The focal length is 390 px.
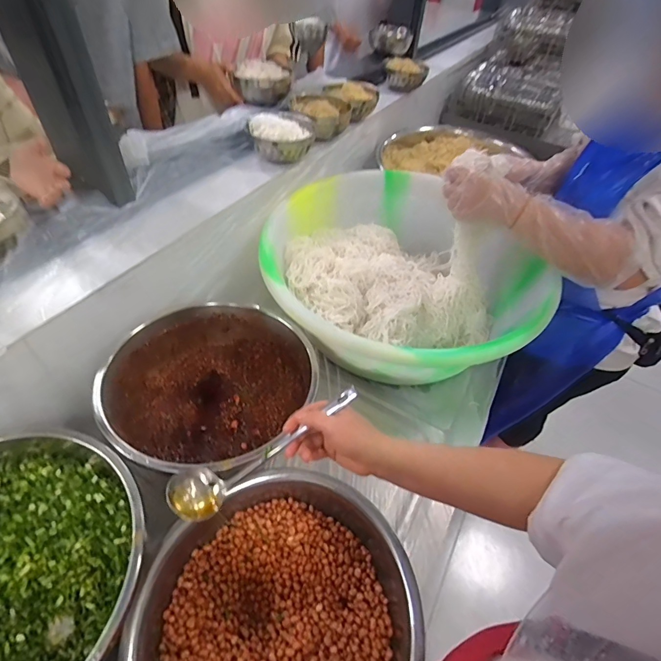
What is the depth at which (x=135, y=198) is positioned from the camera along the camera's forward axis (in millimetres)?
764

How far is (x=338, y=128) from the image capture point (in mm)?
1065

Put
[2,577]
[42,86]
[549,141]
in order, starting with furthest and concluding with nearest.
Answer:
[549,141] → [42,86] → [2,577]

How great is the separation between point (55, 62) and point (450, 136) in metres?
1.23

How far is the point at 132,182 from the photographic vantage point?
774 mm

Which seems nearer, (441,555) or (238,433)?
(238,433)

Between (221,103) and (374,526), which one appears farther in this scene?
(221,103)

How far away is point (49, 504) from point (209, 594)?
9.93 inches

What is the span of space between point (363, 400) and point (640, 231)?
0.55 m

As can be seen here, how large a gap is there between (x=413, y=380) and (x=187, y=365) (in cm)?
46.6

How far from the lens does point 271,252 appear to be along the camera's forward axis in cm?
81.4

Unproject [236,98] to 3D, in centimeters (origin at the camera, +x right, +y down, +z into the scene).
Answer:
(-25.6, -63.2, 105.9)

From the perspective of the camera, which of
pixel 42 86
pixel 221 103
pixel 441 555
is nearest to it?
pixel 42 86

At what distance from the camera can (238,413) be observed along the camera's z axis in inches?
28.19

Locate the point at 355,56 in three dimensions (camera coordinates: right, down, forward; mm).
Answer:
(112, -1214, 1721)

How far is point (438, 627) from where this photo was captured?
116.7cm

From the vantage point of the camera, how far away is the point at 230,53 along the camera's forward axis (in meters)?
1.10

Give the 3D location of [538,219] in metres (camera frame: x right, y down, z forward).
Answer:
(0.339, -0.182, 0.635)

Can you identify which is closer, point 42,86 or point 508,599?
point 42,86

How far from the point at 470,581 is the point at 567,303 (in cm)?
93.9

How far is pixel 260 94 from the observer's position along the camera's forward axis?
1039 millimetres

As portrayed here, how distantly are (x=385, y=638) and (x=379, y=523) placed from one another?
0.442ft

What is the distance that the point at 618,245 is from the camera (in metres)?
0.62
